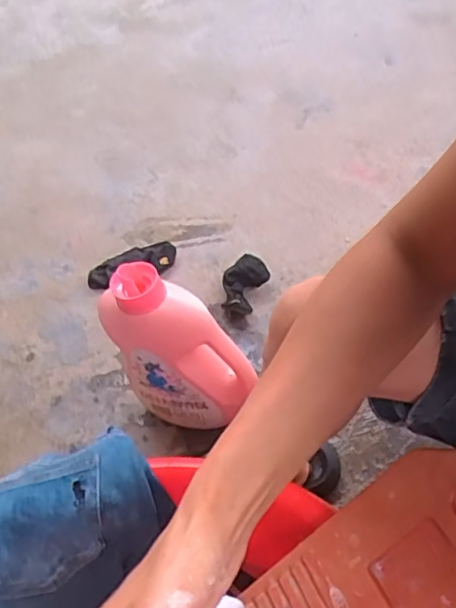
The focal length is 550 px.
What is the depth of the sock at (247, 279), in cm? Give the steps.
Opposite edges: (258, 257), (227, 317)
Real span ≈ 12.2 cm
Span in the image = √((258 - 227)² + (317 - 257)²) = 68 px
Depth = focal length × real span / span in the image = 550 × 12.2 / 68 = 98.7 cm
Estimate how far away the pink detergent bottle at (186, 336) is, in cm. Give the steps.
Opposite edges: (111, 277), (229, 423)
Real span ≈ 26.1 cm
Span in the image = √((229 - 111)² + (423 - 277)²) = 188 px
Depth = focal length × real span / span in the image = 550 × 26.1 / 188 = 76.4 cm
